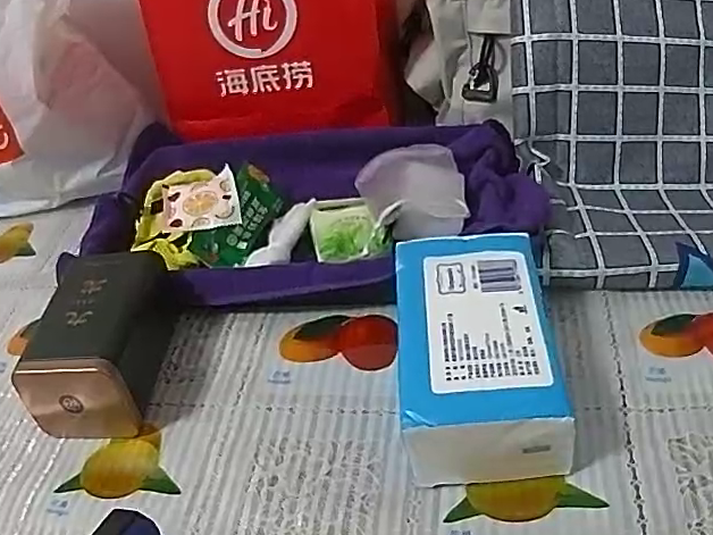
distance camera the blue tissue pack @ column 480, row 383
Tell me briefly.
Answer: 36 cm, roughly.
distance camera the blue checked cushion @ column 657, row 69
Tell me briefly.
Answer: 55 cm, roughly.
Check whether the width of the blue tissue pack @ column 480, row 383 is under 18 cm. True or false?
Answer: true
